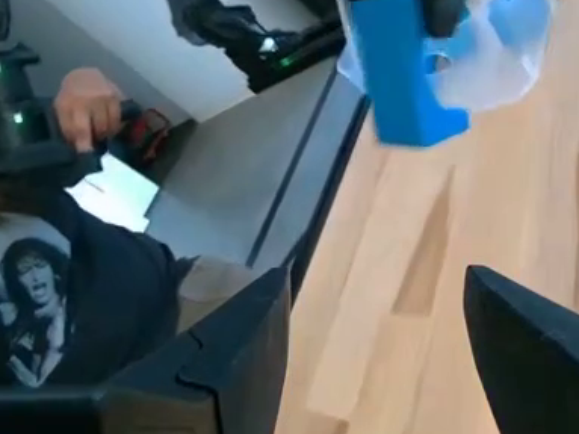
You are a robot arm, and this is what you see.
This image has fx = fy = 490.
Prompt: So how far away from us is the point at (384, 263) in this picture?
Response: Maybe 35.1 cm.

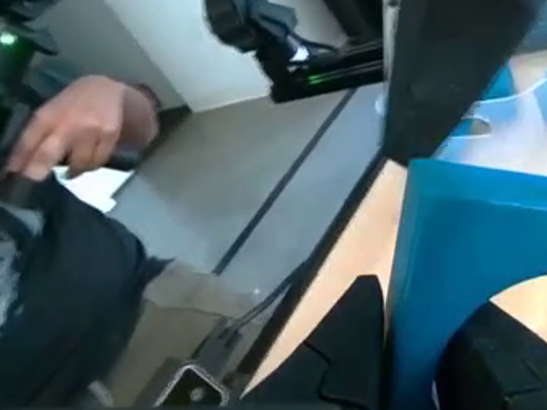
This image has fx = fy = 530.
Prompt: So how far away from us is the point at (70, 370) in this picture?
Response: Maybe 66.8 cm.

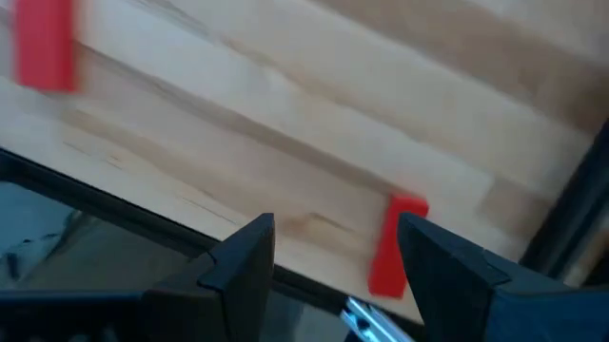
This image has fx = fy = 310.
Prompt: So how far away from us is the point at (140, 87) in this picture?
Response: Maybe 22.0 cm.

